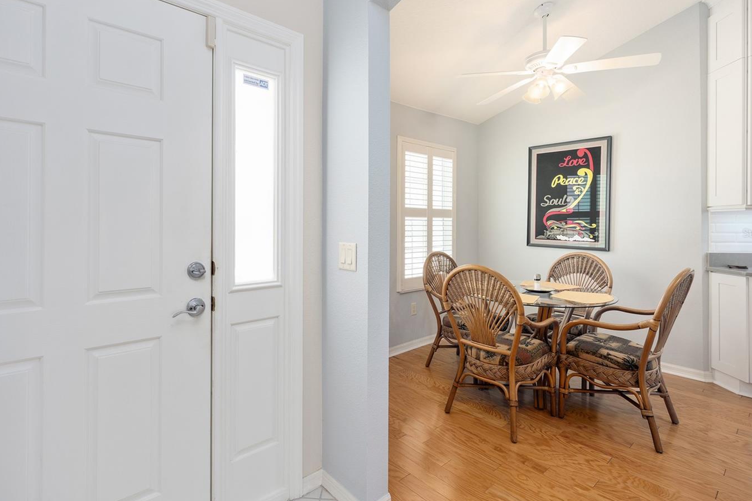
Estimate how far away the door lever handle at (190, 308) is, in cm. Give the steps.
Edge pixels: (173, 318), (197, 297)
True size ≈ 11.8 cm
Apparent size = √((197 - 173)² + (318 - 297)²) = 32 px
Focal length ≈ 370 px
Distance = focal length · true size / apparent size = 370 · 11.8 / 32 = 136.4 cm
